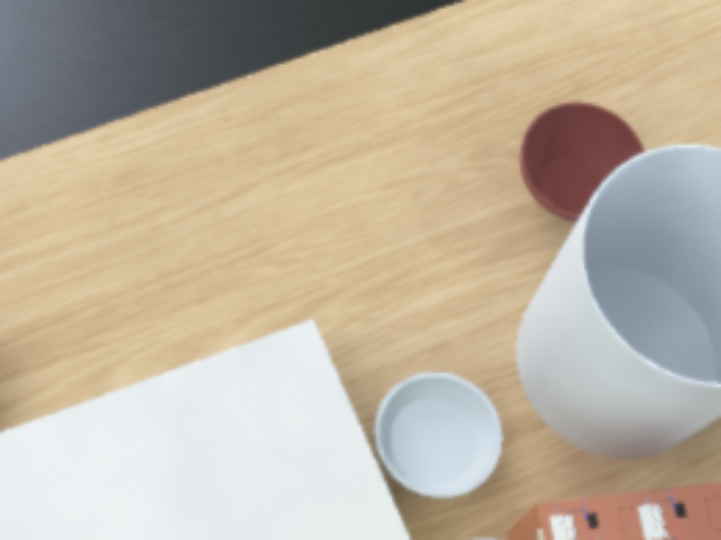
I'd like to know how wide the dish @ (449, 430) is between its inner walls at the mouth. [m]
~0.071 meters
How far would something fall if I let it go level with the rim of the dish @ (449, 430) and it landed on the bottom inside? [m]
~0.015 meters
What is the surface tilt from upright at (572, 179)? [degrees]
~90°
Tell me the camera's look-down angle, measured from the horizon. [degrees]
~67°
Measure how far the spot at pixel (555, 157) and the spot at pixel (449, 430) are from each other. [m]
~0.203 meters
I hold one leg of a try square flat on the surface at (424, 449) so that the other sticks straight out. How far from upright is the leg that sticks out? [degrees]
~0°
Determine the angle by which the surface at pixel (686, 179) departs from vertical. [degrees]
~1°
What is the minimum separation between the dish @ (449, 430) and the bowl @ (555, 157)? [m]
~0.122 meters
